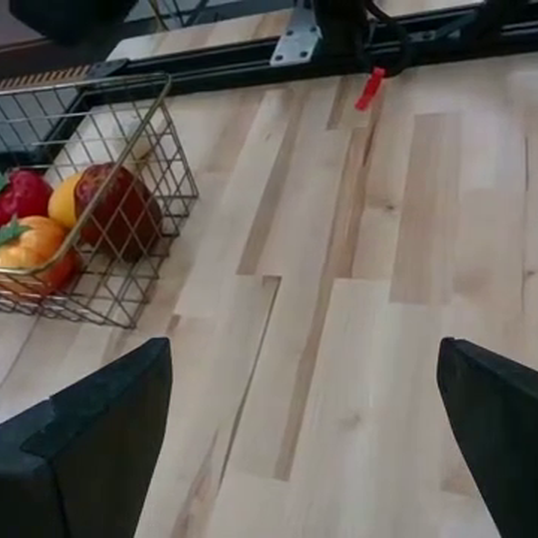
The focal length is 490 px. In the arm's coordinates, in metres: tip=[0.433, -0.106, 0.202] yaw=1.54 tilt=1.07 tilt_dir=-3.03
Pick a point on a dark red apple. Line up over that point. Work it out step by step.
Dark red apple: pixel (117, 208)
Where the gripper would land: below the image
Error right in the image ≈ -0.175 m
Error up in the image ≈ 0.248 m
Image right, in the arm's axes = (cos(yaw), sin(yaw)) = (cos(1.54), sin(1.54)) = (0.031, 1.000)
Image up, in the arm's axes = (-sin(yaw), cos(yaw)) = (-1.000, 0.031)
Move = error right * image right + error up * image up = -0.175 * (0.031, 1.000) + 0.248 * (-1.000, 0.031) = (-0.253, -0.167) m
Goal = tip + move = (0.433, -0.106) + (-0.253, -0.167) = (0.180, -0.273) m
Distance to move = sqrt((-0.253)^2 + (-0.167)^2) = 0.303 m
Lined up to begin with (within 0.02 m)? 0.303 >= 0.02, so no
